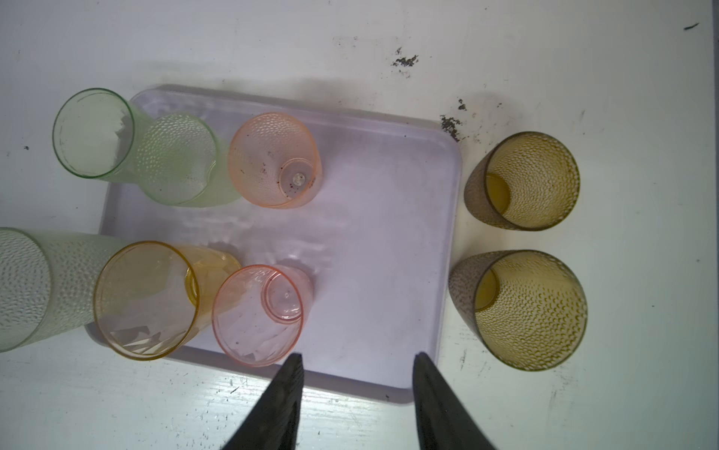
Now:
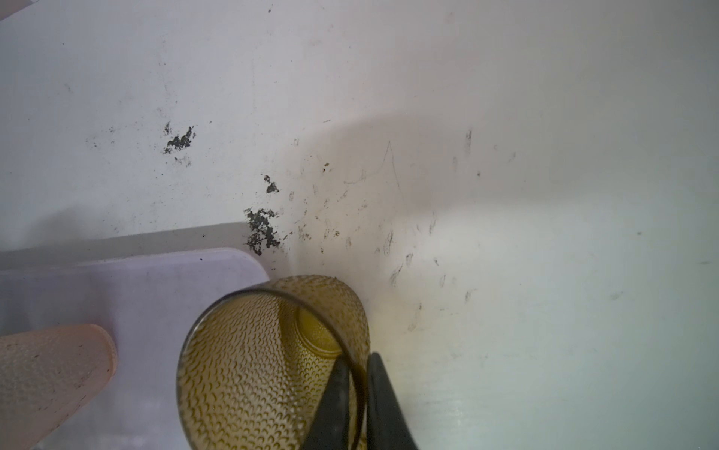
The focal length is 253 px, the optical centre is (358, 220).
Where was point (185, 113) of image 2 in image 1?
[414, 46]
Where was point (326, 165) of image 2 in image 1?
[500, 104]
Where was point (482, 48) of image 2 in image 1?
[598, 71]
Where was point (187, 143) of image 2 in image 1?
[410, 64]
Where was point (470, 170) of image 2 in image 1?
[579, 130]
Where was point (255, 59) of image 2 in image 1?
[470, 31]
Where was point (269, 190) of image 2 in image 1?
[460, 108]
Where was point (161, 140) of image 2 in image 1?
[392, 56]
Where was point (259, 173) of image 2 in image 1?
[456, 96]
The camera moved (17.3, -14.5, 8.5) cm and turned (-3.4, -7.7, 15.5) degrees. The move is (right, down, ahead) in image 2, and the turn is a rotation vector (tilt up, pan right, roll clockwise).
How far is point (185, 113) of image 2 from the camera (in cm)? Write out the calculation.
In image 1: (414, 46)
Lens distortion: small, but non-square pixels can throw off triangulation
Depth ≈ 18.4 cm
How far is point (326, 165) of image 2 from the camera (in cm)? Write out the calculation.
In image 1: (500, 104)
Lens distortion: small
Corrected for the turn = (500, 104) rotated by (3.4, 7.7, -15.5) degrees = (510, 31)
Shift in x = 510 - 326 = 184 px
Pixels from centre = 510 - 358 = 152 px
Depth = (focal length · move right - pixels from centre · move ahead) / shift = (253 · 17.3 - 152 · 8.5) / 184 = (4376.9 - 1292) / 184 = 3084.9 / 184 = 16.8 cm
